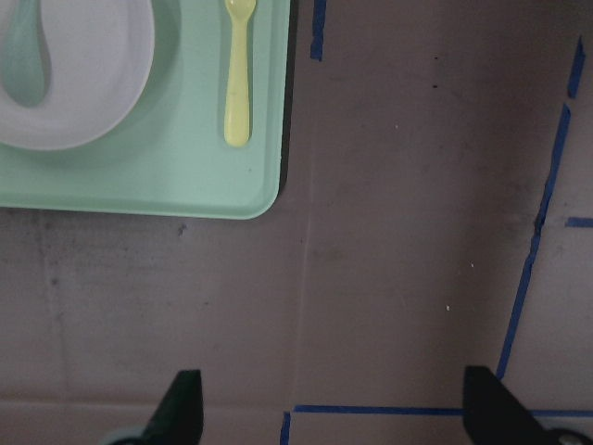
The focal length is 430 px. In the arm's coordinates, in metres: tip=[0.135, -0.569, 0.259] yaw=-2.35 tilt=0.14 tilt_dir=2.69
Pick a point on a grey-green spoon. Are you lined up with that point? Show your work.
Grey-green spoon: at (21, 60)
Where the gripper would land: (297, 215)
Offset right in the image ≈ -0.230 m
Offset up in the image ≈ 0.144 m
Image right, in the arm's axes = (cos(yaw), sin(yaw)) = (cos(-2.35), sin(-2.35)) = (-0.703, -0.711)
Image up, in the arm's axes = (-sin(yaw), cos(yaw)) = (0.711, -0.703)
Move = offset right × image right + offset up × image up = -0.230 × (-0.703, -0.711) + 0.144 × (0.711, -0.703) = (0.264, 0.062) m
New position = tip + move = (0.135, -0.569) + (0.264, 0.062) = (0.399, -0.507) m
Distance to move = √(0.264² + 0.062²) = 0.271 m
Lined up (within 0.02 m)? 0.271 ≥ 0.02, so no
